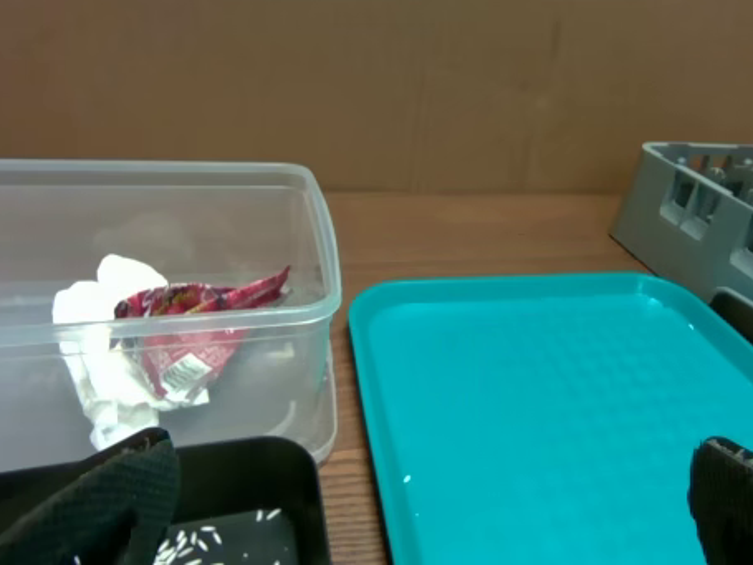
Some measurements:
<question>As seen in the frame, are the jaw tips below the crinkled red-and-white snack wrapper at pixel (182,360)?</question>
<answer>Yep.</answer>
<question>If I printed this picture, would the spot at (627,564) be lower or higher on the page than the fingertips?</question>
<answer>Lower.</answer>
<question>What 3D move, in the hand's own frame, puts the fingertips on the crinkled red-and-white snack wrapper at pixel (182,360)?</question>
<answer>11.0 cm left / 6.6 cm down / 12.1 cm forward.</answer>
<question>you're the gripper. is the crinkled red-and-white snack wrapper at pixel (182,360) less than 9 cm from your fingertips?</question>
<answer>Nope.</answer>
